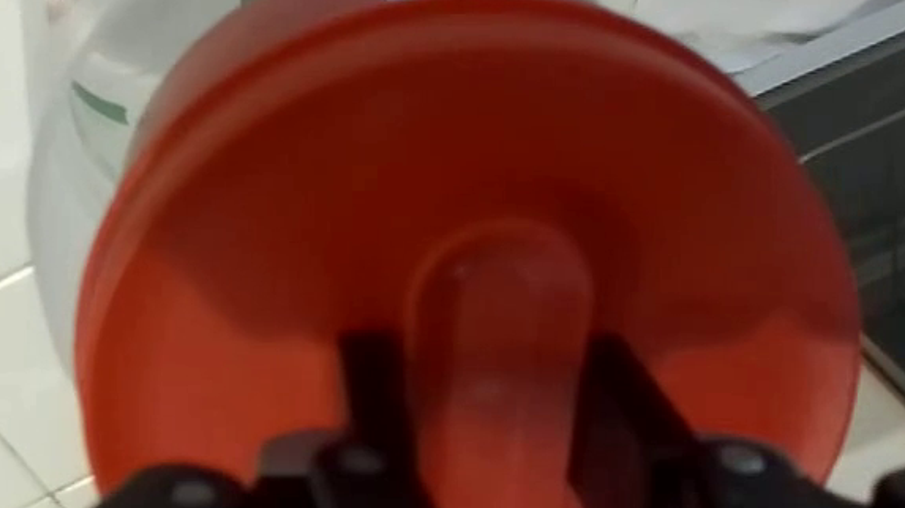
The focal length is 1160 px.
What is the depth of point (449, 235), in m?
0.16
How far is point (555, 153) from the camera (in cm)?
15.3
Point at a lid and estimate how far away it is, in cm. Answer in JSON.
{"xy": [447, 166], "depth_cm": 15.2}
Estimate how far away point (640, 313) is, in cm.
16.4
